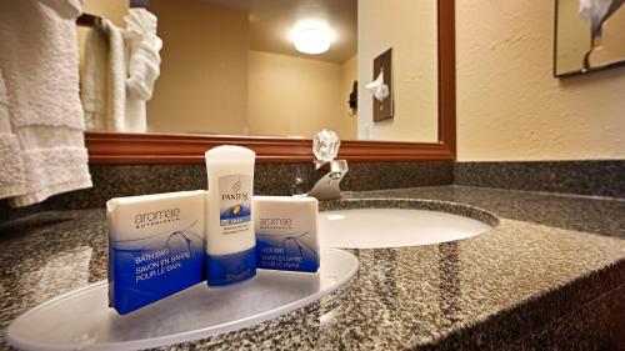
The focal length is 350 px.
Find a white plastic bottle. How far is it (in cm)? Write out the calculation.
Position in the image: (230, 215)
Edges: (229, 282), (230, 146)
Apparent size = √((230 − 229)² + (282 − 146)²) = 136 px
Actual size ≈ 9.8 cm
Depth = focal length × actual size ÷ apparent size = 350 × 9.8 ÷ 136 = 25.2 cm
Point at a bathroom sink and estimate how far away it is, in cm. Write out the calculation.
Position in the image: (399, 222)
Edges: (319, 225), (496, 220)
Apparent size = √((496 − 319)² + (225 − 220)²) = 177 px
Actual size ≈ 30.0 cm
Depth = focal length × actual size ÷ apparent size = 350 × 30.0 ÷ 177 = 59.3 cm
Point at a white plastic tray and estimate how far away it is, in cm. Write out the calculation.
Position in the image: (174, 311)
Edges: (6, 339), (351, 276)
Apparent size = √((351 − 6)² + (339 − 276)²) = 351 px
Actual size ≈ 21.6 cm
Depth = focal length × actual size ÷ apparent size = 350 × 21.6 ÷ 351 = 21.5 cm
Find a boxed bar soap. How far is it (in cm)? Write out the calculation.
Position in the image: (154, 246)
Edges: (120, 314), (183, 191)
Apparent size = √((183 − 120)² + (314 − 191)²) = 138 px
Actual size ≈ 8.9 cm
Depth = focal length × actual size ÷ apparent size = 350 × 8.9 ÷ 138 = 22.6 cm
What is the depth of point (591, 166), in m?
0.60
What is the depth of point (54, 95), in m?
0.41
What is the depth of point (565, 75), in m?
0.63
